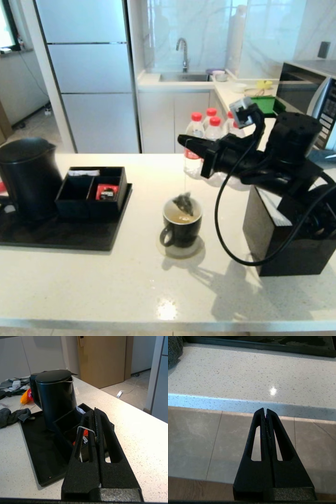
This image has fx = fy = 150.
Input: Okay, how far behind the kettle at (55,394) does point (137,346) sit? I need it in centimeters. Reply in plain English.
Output: Just about 229.3 cm.
Input: Can you tell how far point (14,351) is from the camera? I need it in centimeters. Reply in plain English.
Output: It's about 179.1 cm away.
Input: Camera-to-point (2,437) range? I need it in centimeters. Reply in plain English.
Output: 55.0 cm.
Input: Give the depth of point (126,411) relative to the camera. I need it in centimeters. Reply in plain English.
Output: I'd say 60.6 cm.
Input: From where the camera stands, is point (36,454) or point (95,372) closer? Reply in plain English.
Output: Point (36,454), it seems.
